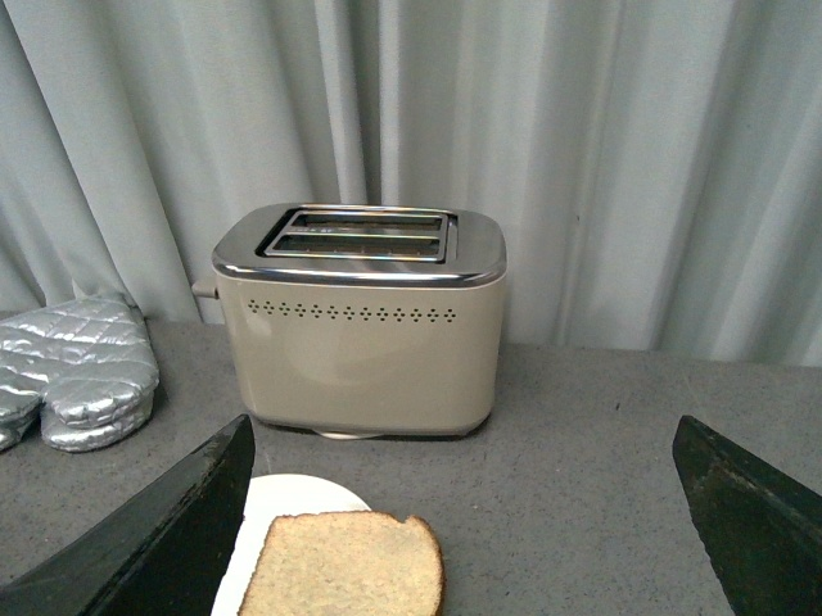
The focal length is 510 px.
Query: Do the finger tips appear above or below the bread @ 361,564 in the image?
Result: above
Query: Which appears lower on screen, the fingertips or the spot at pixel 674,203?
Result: the fingertips
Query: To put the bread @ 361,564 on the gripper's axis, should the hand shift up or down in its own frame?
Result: down
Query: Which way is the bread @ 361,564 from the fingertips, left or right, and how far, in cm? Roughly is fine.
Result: 4 to the left
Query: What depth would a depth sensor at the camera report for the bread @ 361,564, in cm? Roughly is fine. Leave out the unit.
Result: 35
